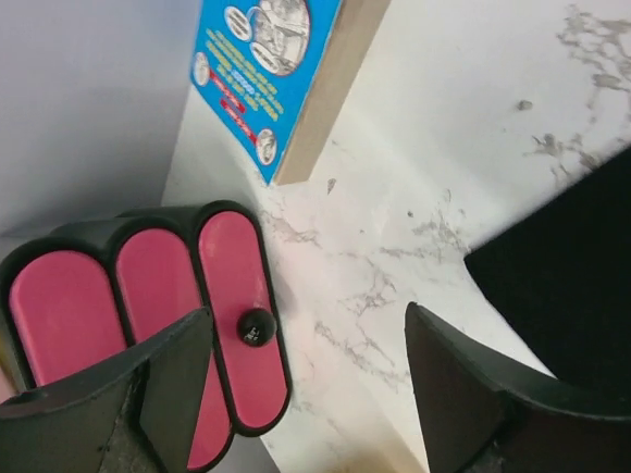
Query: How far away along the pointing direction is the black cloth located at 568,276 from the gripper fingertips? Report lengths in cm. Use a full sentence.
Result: The remaining forward travel before the fingers are even with the black cloth located at 568,276 is 3.4 centimeters.
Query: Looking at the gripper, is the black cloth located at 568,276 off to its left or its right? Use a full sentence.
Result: Relative to my fingers, the black cloth located at 568,276 is on my right.
